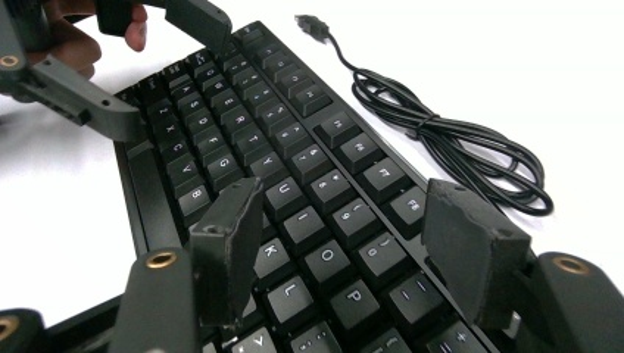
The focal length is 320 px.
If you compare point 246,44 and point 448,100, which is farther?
point 246,44

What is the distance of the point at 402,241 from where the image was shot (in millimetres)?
124

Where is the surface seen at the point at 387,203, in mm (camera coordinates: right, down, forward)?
(31, 11, 132)

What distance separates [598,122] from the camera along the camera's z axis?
158 millimetres

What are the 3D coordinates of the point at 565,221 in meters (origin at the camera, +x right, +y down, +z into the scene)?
(0.107, 0.019, 0.133)

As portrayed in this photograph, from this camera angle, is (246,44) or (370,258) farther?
(246,44)

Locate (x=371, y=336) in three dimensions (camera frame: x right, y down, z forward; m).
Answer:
(0.020, 0.054, 0.107)

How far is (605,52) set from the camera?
18.3 centimetres

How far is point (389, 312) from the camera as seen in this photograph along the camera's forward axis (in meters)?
0.112

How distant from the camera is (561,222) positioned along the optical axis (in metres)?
0.133

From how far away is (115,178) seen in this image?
0.198m

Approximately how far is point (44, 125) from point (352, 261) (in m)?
0.263

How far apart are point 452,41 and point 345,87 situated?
8.1cm

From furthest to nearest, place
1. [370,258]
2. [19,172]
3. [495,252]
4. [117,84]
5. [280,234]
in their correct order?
[117,84], [19,172], [280,234], [370,258], [495,252]

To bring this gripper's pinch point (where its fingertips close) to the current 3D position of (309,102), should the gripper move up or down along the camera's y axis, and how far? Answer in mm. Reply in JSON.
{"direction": "up", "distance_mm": 47}

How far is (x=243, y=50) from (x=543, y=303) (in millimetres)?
220

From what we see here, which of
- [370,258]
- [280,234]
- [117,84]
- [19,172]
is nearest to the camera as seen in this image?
[370,258]

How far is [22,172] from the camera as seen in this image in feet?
0.716

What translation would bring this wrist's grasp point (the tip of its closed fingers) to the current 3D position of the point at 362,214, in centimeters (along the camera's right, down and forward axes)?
(1.2, 0.9, 1.9)

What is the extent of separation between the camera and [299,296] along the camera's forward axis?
0.118m

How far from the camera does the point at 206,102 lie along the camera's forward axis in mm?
202

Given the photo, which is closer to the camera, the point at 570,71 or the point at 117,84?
the point at 570,71

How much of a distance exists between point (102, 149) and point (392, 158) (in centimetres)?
19.2

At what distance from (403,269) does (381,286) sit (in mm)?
10

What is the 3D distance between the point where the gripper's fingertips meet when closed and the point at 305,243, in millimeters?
30

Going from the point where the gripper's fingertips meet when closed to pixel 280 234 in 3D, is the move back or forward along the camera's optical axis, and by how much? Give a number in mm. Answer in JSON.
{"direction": "forward", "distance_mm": 29}

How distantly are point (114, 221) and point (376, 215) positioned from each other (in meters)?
0.145
